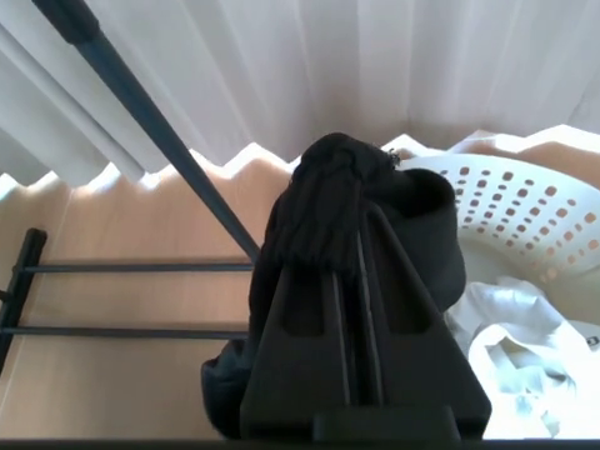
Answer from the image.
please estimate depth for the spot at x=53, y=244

Depth: 114.3 centimetres.

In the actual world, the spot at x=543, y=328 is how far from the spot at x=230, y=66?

Looks like 71.9 centimetres.

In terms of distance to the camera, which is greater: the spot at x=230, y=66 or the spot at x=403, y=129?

Probably the spot at x=403, y=129.

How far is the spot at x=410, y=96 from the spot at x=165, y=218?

Looks like 70.3 centimetres.

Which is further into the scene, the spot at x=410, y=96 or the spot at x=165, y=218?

It would be the spot at x=165, y=218.

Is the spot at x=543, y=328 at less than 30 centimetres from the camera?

Nope.

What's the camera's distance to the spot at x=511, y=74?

Estimated at 79.8 centimetres.

